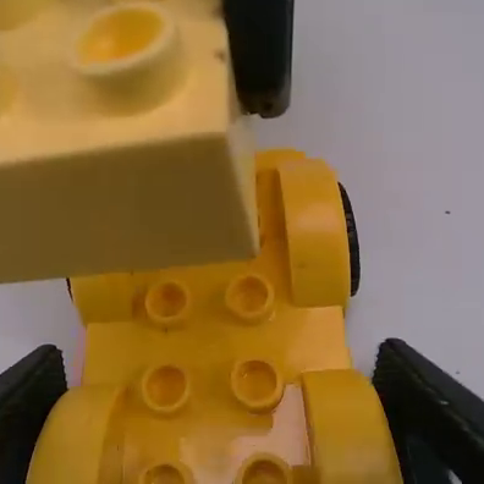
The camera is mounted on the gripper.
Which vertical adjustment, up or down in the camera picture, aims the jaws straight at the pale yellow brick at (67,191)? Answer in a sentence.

Nudge it up.

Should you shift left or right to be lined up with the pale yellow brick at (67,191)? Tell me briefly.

Hmm, left.

